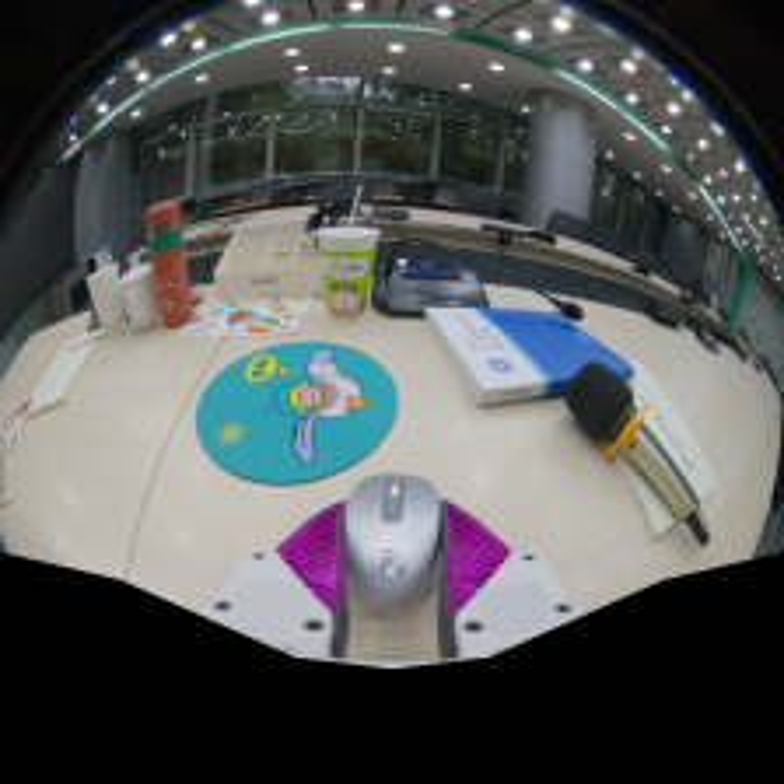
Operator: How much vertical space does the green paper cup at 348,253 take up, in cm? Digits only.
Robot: 13
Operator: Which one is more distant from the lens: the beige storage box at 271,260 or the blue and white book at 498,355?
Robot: beige storage box
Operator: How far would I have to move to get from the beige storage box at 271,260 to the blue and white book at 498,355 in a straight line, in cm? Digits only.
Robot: 44
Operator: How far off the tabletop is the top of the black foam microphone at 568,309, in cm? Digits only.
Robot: 6
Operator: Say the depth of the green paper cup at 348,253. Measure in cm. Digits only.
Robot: 38
